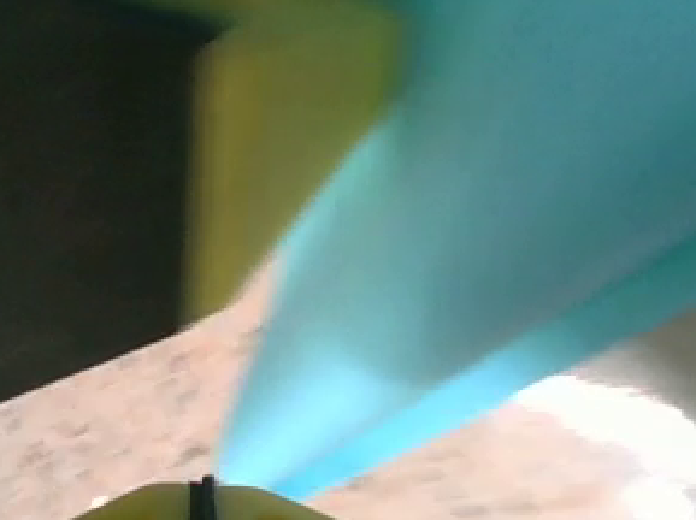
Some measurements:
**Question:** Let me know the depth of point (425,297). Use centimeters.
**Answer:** Around 12.6 centimeters

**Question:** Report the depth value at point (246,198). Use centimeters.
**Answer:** Around 9.4 centimeters

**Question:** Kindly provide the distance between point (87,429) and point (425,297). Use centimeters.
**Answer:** Around 9.1 centimeters

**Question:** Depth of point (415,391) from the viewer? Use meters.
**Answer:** Around 0.131 meters

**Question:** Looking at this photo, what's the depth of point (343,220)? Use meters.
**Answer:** Around 0.132 meters

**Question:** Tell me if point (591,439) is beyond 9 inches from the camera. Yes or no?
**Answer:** No

